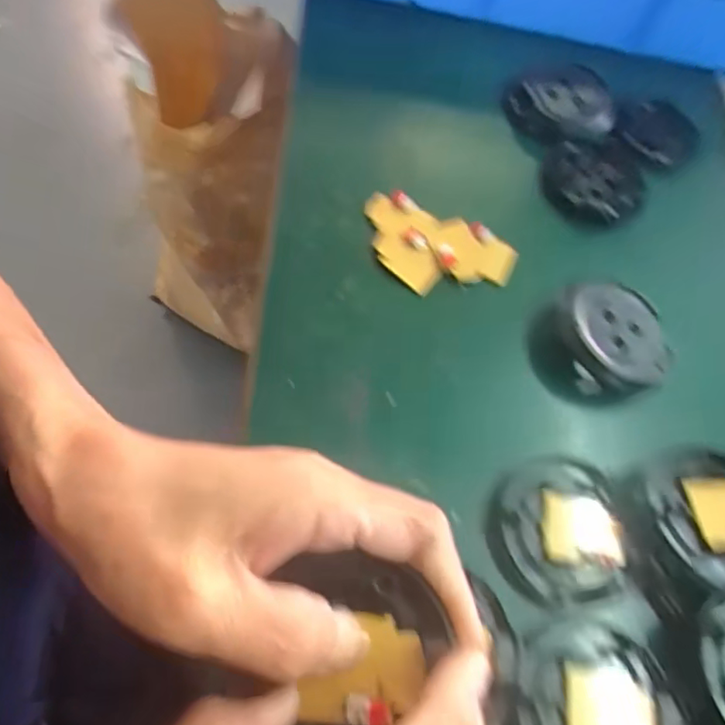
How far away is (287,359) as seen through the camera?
28.5 cm

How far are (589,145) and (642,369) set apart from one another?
0.180 meters

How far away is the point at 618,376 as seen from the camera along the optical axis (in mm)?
309

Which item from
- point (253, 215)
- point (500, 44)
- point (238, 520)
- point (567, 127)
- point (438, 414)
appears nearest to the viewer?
point (238, 520)

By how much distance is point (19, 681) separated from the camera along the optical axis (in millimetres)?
202

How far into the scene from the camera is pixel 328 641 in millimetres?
159

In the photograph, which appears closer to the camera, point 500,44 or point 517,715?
point 517,715

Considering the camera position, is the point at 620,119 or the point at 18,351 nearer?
the point at 18,351

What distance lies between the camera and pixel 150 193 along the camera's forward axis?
1.713 feet

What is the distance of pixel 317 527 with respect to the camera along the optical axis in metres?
0.161

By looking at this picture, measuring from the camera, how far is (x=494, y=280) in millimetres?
340

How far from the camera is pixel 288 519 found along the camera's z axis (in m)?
0.158

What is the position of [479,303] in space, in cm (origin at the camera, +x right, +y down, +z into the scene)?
(6.7, -3.4, 32.7)

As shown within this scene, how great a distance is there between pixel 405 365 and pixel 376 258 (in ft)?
0.234

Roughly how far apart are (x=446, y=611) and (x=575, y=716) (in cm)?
11.2

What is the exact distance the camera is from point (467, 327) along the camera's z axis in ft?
1.049

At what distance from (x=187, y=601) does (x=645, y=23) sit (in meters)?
0.523

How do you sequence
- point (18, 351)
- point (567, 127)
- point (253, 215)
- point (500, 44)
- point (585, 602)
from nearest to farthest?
point (18, 351) → point (585, 602) → point (567, 127) → point (500, 44) → point (253, 215)

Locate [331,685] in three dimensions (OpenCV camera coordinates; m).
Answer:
(-0.009, 0.098, 0.172)

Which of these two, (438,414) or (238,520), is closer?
(238,520)

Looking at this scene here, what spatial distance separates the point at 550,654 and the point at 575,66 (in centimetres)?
41.9

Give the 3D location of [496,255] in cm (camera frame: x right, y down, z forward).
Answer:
(8.1, -6.5, 34.5)

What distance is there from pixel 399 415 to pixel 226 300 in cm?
51.6
